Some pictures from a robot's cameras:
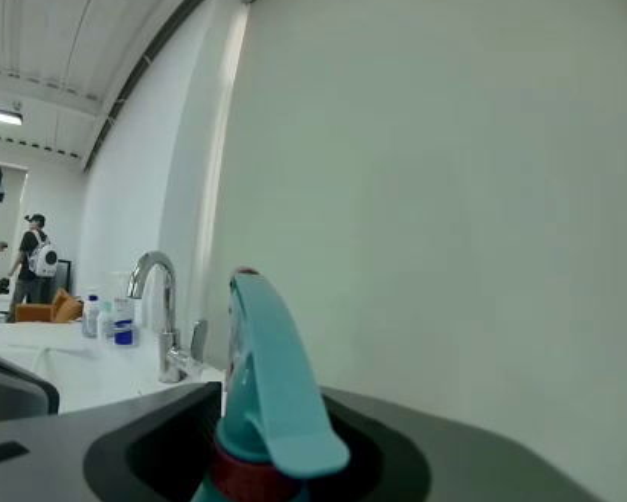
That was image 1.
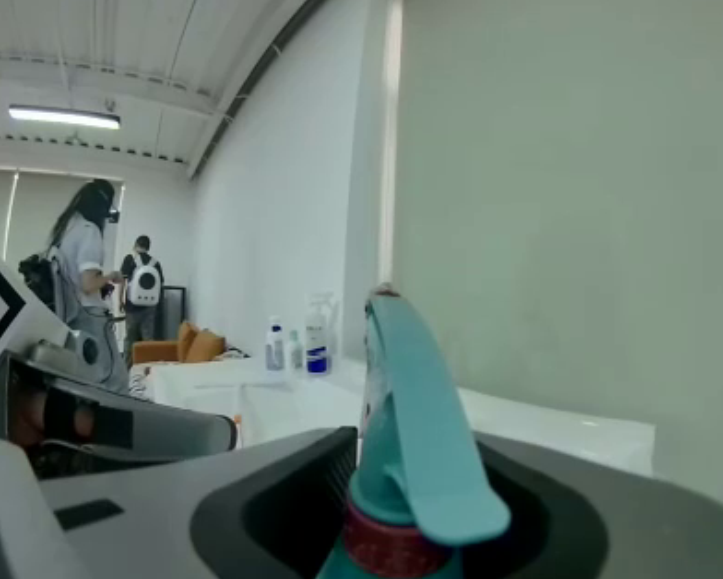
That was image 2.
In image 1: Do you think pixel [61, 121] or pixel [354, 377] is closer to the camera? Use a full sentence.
Between pixel [61, 121] and pixel [354, 377], the one that comes first in depth is pixel [354, 377].
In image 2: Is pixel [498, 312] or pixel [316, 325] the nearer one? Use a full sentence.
Looking at pixel [498, 312] and pixel [316, 325], the camera sits closer to pixel [498, 312].
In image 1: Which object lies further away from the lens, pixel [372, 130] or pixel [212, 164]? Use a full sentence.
In terms of distance to the camera, between pixel [372, 130] and pixel [212, 164] the larger belongs to pixel [212, 164].
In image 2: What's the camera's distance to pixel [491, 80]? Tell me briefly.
From the lens, pixel [491, 80] is about 671 millimetres away.
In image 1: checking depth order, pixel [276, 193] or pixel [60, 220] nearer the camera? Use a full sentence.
The nearer to the camera, of pixel [276, 193] and pixel [60, 220], is pixel [276, 193].
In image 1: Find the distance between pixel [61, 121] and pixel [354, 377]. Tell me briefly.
distance from pixel [61, 121] to pixel [354, 377] is roughly 3976 millimetres
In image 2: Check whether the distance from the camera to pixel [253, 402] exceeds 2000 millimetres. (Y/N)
N
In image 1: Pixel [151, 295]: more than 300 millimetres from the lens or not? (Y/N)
Y
